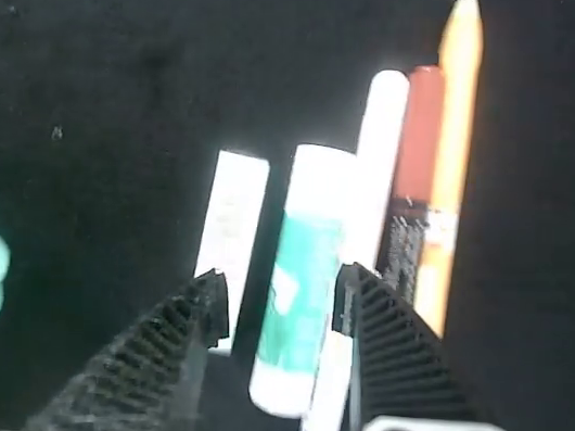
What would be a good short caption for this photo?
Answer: Gripper reaching over a row of colourful sticks
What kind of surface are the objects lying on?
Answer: A dark, nearly black surface.
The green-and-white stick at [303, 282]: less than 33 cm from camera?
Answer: yes
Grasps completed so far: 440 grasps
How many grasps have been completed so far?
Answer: So far, 440 grasps have been completed.
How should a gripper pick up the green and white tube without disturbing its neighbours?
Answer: Grip its sides gently, then lift straight up.
